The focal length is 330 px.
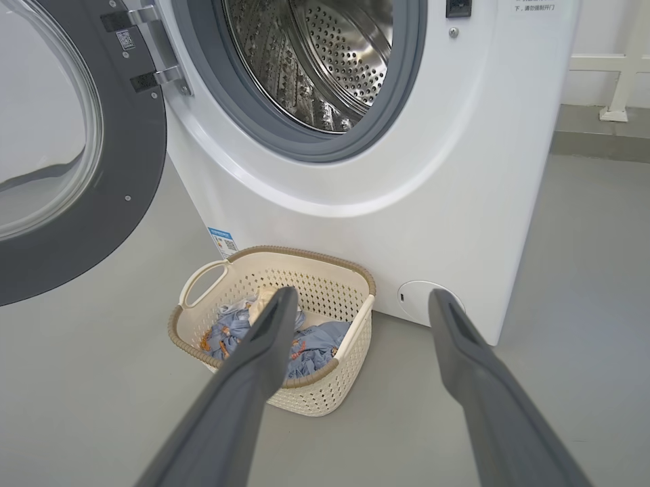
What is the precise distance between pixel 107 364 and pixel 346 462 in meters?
0.466

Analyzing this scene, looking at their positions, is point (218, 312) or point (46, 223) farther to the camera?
point (218, 312)

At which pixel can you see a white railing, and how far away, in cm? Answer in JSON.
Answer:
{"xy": [623, 67], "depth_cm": 78.7}

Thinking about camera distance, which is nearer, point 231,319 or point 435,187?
point 435,187

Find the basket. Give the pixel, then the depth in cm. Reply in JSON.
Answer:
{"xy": [271, 253], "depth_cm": 60.8}

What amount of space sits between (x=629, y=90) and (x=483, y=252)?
0.851 m

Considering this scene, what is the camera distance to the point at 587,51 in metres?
0.829

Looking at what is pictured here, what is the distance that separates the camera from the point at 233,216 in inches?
24.74

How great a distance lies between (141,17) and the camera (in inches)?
16.76

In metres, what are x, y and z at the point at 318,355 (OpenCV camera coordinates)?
(-0.010, 0.161, 0.492)

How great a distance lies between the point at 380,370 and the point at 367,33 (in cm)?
59.1

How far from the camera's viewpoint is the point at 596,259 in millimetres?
612

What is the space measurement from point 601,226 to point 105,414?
0.992 meters

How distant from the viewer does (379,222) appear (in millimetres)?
453

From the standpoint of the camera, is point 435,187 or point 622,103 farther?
point 622,103

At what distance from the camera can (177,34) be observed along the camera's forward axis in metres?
0.444

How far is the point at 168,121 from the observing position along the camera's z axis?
557mm

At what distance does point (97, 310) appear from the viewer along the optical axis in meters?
0.752

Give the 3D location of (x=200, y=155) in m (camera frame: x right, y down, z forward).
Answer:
(-0.202, -0.142, 0.565)
